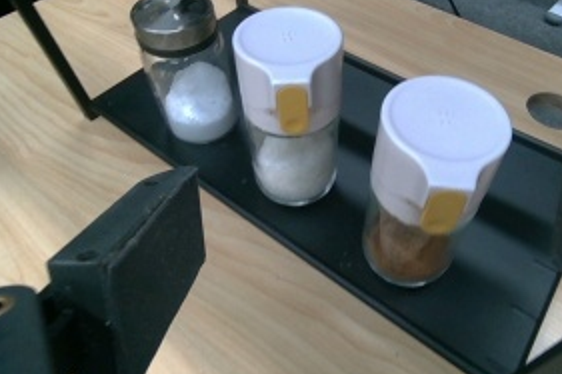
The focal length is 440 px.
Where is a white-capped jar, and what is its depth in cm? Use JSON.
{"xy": [289, 105], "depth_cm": 22.0}
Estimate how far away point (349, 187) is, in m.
0.331
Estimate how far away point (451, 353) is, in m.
0.254
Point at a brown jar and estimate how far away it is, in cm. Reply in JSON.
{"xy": [433, 181], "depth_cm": 18.0}
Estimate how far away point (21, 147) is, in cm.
36.7
